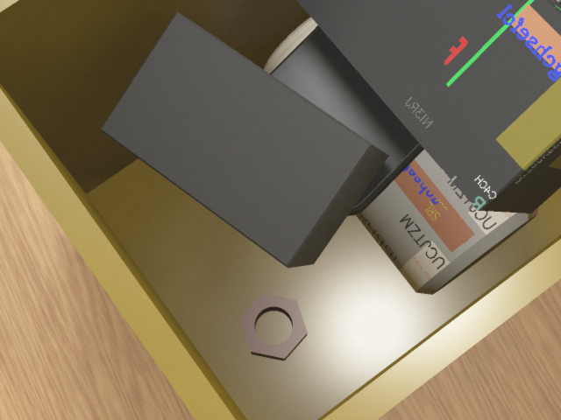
In this picture, how far from the camera is the box @ (x=243, y=143) in centimetres? Digits only. 35.9
how far away is the nut @ (x=277, y=305) from the camera in this shot
Use centimetres. Digits only. 50.9
Range to the spot at pixel (x=172, y=199) in centimetres? Digits only. 54.0
Camera distance of the spot at pixel (x=441, y=265) in centimetres? Digits only. 46.2
Tell me how far into the scene the spot at pixel (x=420, y=396) sits, measured from the camera. Use centimetres. Digits only. 51.7
If I'm looking through this camera, how far away is the spot at pixel (x=539, y=286) in centimetres? Digits only. 30.9
the depth at the spot at pixel (x=204, y=346) in centimetres? Digits only. 52.0
